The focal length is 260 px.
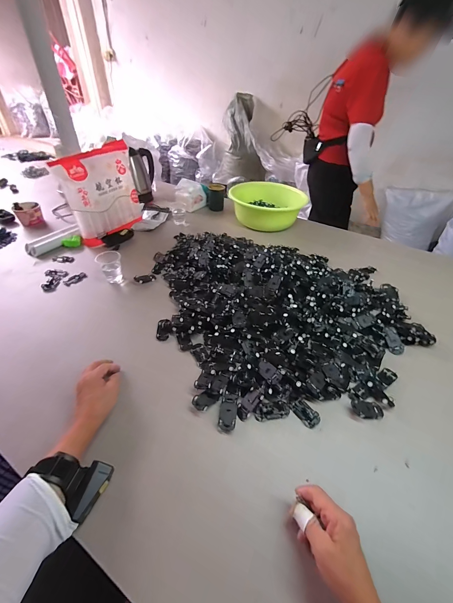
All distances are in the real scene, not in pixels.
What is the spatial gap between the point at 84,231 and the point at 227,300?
0.587 metres

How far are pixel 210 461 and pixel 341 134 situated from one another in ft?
4.946

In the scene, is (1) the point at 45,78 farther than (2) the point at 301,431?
Yes

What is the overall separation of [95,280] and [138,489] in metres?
0.573

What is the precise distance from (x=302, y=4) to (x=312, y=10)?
9.2cm

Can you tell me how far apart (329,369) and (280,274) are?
26.1 centimetres

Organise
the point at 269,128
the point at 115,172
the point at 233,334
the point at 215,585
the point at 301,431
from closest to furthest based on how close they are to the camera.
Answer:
1. the point at 215,585
2. the point at 301,431
3. the point at 233,334
4. the point at 115,172
5. the point at 269,128

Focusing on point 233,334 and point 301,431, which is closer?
point 301,431

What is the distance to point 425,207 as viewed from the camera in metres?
2.113

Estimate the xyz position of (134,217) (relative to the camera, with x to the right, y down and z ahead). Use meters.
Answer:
(-0.373, -0.340, 1.037)

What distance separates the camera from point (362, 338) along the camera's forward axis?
2.013 ft

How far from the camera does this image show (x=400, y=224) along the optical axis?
2223 millimetres

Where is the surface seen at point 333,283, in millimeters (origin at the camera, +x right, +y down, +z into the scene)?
(305, -52, 725)

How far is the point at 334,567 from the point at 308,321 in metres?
0.392

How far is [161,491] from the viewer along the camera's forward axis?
403mm

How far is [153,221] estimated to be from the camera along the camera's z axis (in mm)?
1059

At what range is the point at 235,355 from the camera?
0.556m

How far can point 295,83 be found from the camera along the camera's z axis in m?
2.189

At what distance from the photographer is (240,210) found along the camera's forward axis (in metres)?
1.059

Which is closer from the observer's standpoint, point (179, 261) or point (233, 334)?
point (233, 334)

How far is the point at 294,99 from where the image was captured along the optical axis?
2253 mm

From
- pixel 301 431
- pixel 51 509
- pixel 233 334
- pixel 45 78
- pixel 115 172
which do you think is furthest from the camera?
pixel 115 172

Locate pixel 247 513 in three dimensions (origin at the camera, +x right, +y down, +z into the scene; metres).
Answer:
(0.032, 0.328, 0.394)
